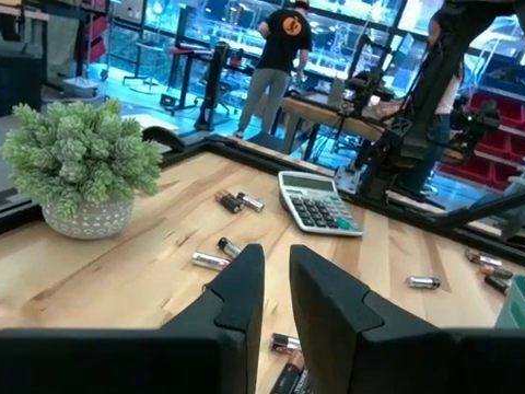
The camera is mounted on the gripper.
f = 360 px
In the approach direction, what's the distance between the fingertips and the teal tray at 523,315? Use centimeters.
That'd be 18.7 centimeters.
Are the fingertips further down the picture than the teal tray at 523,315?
No.
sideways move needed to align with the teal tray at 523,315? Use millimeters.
261 millimeters right.
